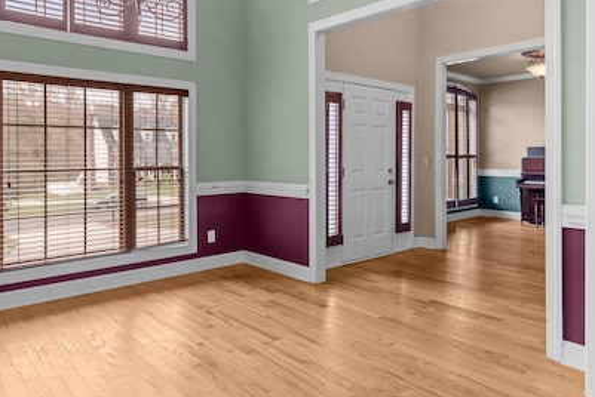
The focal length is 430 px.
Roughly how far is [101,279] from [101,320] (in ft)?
2.86

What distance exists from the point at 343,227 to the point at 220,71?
91.2 inches

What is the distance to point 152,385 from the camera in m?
2.44

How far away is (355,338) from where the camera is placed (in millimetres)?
3042

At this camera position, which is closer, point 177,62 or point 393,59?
point 177,62

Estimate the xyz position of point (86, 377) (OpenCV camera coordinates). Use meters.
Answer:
(-1.21, 1.03, 2.56)

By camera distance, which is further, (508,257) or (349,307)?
(508,257)

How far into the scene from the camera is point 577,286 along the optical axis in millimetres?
2555

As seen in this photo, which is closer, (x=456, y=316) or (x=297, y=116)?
(x=456, y=316)

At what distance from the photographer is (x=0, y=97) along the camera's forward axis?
3631 mm

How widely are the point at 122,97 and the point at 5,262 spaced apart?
180 centimetres

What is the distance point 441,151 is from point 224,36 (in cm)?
320

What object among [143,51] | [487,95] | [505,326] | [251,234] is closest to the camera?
[505,326]

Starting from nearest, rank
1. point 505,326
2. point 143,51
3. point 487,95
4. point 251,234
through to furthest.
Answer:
point 505,326
point 143,51
point 251,234
point 487,95

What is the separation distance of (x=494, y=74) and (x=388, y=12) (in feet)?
21.9

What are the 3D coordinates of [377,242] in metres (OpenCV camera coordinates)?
(1.04, 0.56, 5.56)

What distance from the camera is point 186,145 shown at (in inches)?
186

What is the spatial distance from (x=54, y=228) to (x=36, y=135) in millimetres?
847

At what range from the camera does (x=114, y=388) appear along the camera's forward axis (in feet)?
7.93

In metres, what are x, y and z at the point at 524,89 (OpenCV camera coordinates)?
(4.85, -2.34, 9.03)

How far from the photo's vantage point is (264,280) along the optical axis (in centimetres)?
450

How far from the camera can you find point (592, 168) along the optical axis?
2111mm

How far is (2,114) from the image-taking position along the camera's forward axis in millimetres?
3654
